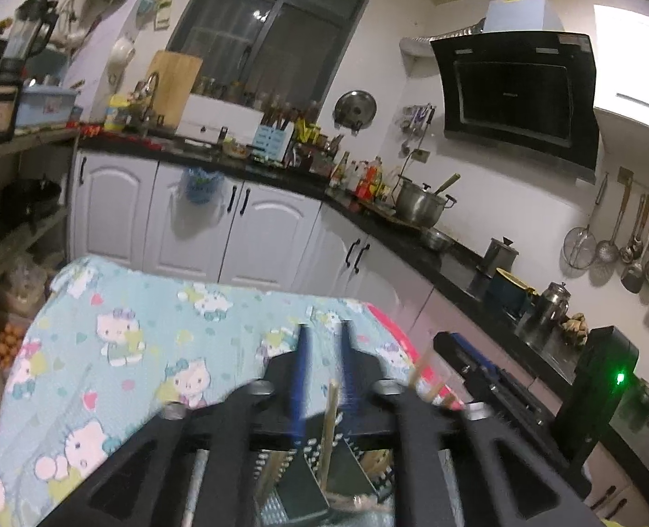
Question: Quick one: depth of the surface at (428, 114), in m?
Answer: About 1.568 m.

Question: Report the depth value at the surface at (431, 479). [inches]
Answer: About 1.7 in.

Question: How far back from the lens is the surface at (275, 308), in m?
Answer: About 0.603 m.

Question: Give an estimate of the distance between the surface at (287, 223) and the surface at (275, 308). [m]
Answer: About 0.852 m.

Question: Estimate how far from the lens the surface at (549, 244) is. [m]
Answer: About 0.884 m.

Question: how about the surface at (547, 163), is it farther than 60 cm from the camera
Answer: Yes.

